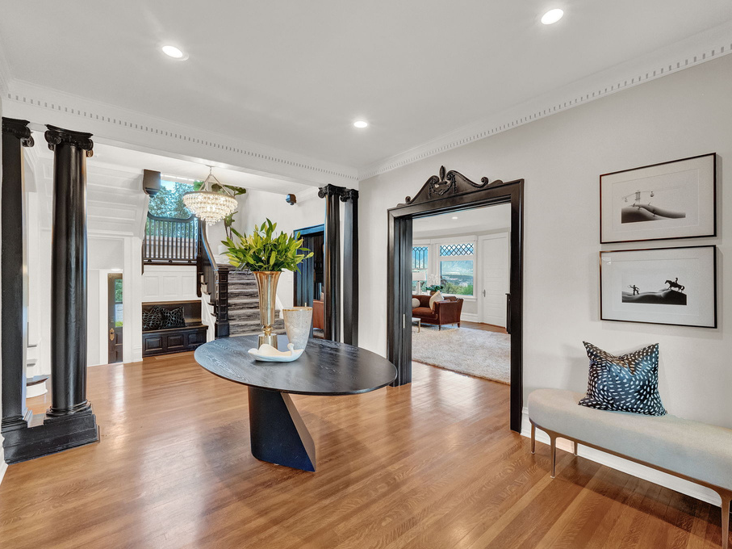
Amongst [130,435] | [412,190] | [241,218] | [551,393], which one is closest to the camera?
[551,393]

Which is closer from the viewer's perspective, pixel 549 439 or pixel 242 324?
pixel 549 439

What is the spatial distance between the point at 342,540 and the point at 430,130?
3.22 metres

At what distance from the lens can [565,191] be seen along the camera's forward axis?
2639mm

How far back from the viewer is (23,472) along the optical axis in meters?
2.39

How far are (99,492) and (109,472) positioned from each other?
0.24 m

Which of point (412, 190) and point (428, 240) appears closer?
point (412, 190)

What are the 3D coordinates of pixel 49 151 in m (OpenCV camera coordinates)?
(-3.36, -1.31, 3.87)

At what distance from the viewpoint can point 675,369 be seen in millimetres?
2135

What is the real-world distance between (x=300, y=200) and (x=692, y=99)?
520 centimetres

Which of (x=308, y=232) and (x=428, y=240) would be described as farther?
(x=428, y=240)

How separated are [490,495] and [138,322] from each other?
5408mm

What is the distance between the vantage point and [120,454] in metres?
2.60

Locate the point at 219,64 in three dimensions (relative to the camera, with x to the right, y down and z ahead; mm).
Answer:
(-954, -1373, 2338)

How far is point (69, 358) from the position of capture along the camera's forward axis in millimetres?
2763

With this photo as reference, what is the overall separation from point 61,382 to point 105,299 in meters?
3.75

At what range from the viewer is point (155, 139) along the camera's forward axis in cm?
315

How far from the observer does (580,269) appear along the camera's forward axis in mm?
2555

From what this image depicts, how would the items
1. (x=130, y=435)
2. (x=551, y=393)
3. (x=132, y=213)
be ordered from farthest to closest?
(x=132, y=213)
(x=130, y=435)
(x=551, y=393)

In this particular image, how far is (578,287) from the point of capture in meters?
2.56

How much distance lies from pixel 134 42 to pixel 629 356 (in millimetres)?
3579

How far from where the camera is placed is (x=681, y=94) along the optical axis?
2.12 m

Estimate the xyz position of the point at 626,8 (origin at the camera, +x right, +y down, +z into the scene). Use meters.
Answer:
(1.34, -1.36, 1.77)
